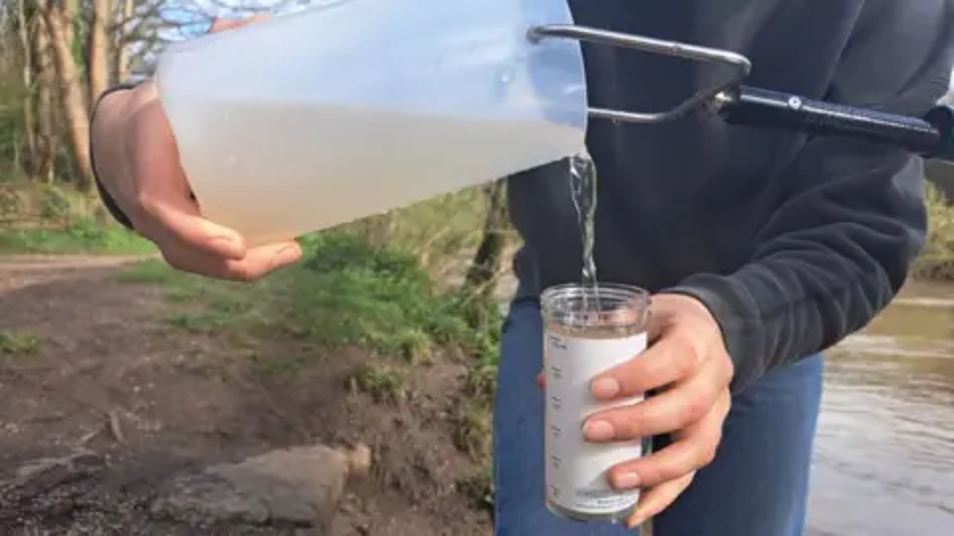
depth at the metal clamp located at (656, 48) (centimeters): 78.2
